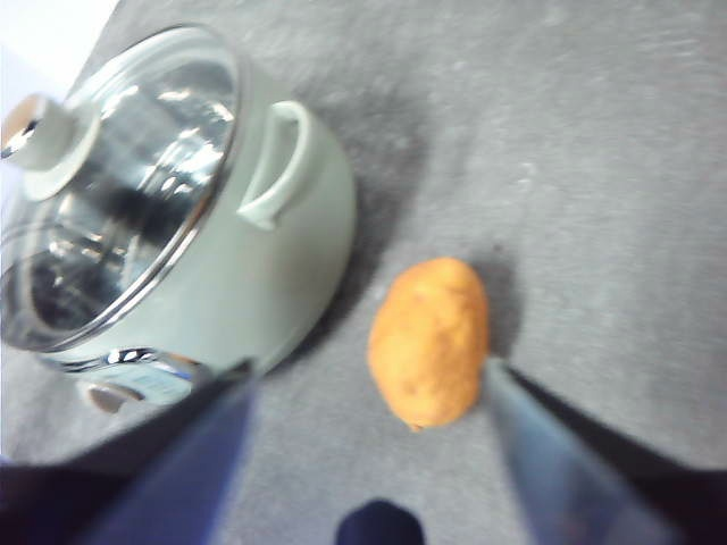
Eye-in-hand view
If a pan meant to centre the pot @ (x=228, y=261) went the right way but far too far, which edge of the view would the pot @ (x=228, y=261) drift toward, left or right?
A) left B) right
B) right
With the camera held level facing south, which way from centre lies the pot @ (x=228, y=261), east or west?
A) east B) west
A) east
